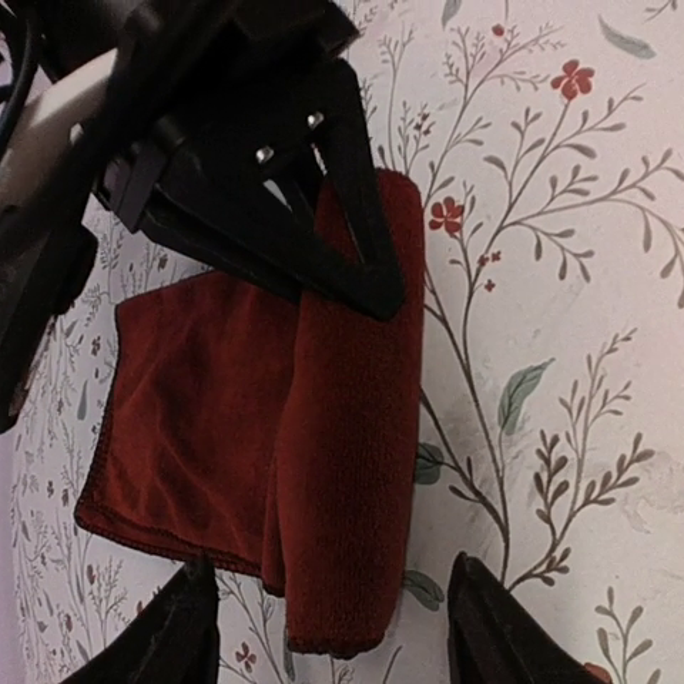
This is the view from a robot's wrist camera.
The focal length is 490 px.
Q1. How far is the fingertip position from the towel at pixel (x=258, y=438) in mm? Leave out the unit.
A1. 108

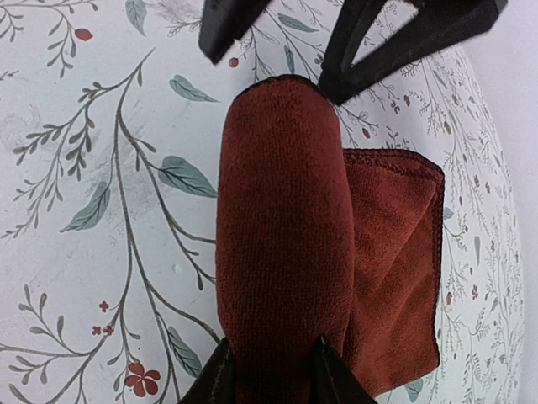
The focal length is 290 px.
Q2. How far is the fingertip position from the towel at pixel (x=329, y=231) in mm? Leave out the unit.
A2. 47

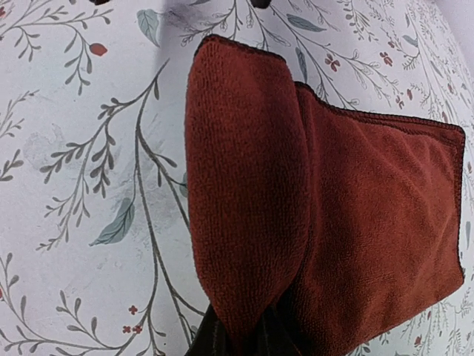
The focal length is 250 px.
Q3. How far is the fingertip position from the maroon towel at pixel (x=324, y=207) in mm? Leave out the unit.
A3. 62

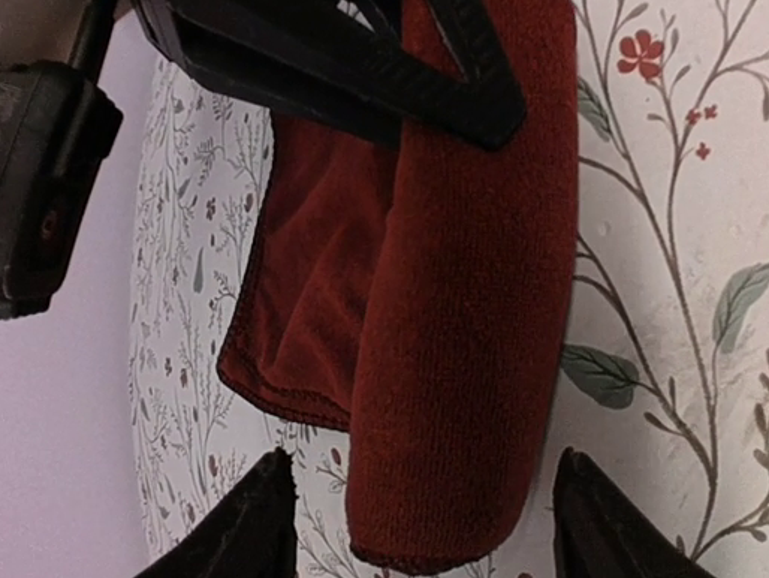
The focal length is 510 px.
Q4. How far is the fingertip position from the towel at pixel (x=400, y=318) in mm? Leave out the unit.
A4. 34

